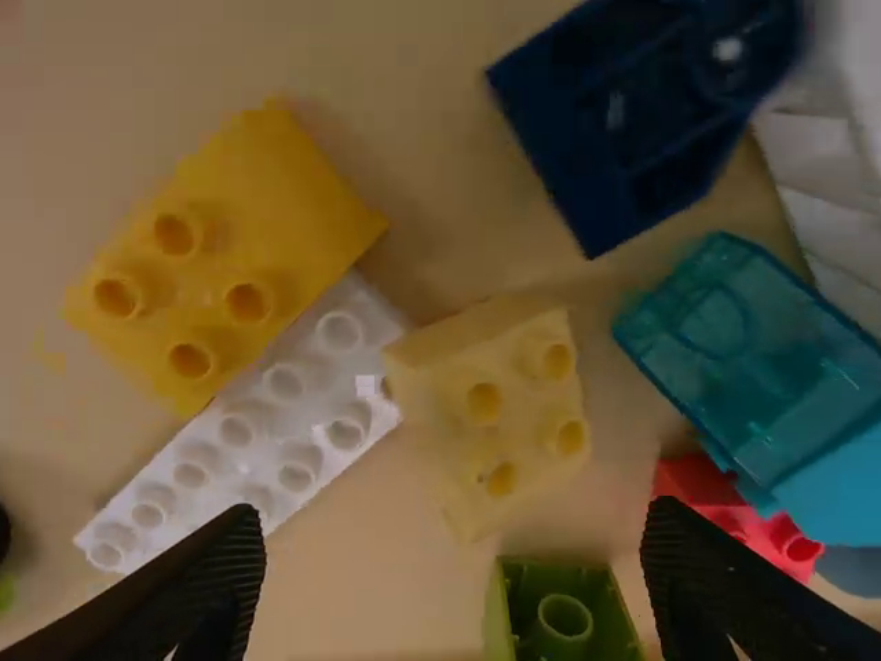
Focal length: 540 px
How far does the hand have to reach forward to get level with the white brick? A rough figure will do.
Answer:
3 centimetres
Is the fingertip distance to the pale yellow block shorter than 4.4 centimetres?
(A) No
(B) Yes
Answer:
(B) Yes
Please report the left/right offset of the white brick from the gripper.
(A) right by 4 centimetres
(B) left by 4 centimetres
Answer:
(B) left by 4 centimetres
